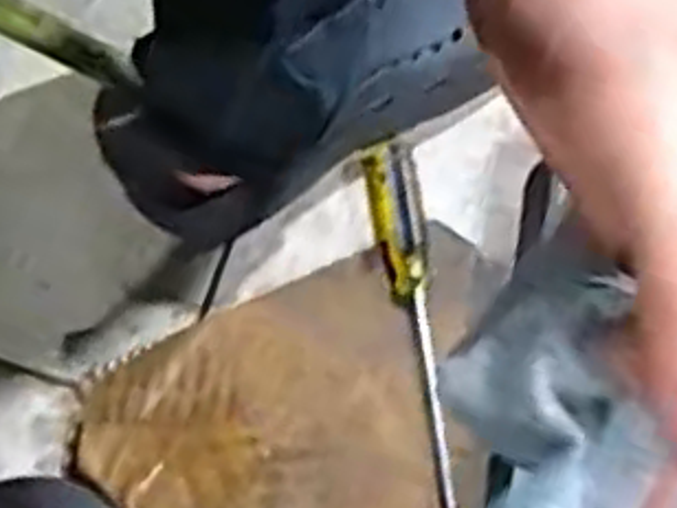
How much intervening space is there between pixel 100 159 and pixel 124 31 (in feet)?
0.29

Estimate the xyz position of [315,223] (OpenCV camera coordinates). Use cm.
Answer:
(-1.2, -1.9, 74.0)

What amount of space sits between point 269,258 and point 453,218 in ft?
0.37

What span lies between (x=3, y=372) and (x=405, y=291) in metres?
0.24

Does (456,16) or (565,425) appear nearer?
(565,425)

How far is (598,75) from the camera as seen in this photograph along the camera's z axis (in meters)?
0.18

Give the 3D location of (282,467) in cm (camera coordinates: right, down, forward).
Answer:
(-2.9, 11.9, 72.7)

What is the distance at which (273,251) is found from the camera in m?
0.74

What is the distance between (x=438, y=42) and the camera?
0.68 meters

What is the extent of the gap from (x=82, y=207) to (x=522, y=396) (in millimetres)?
590

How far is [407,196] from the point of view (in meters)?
0.74

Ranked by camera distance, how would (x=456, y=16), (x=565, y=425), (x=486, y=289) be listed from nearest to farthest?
(x=565, y=425), (x=456, y=16), (x=486, y=289)

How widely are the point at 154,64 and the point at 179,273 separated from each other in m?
0.19

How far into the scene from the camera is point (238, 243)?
0.74 meters

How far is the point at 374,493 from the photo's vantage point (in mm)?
721

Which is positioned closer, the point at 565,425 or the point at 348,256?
the point at 565,425

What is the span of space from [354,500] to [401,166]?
0.19 metres

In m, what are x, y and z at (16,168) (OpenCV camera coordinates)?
(-0.190, -0.053, 0.763)

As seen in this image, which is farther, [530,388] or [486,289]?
[486,289]

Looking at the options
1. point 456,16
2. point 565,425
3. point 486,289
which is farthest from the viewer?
point 486,289

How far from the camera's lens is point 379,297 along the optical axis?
0.74 m

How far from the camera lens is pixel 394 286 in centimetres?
72.9

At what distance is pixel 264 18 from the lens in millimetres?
573
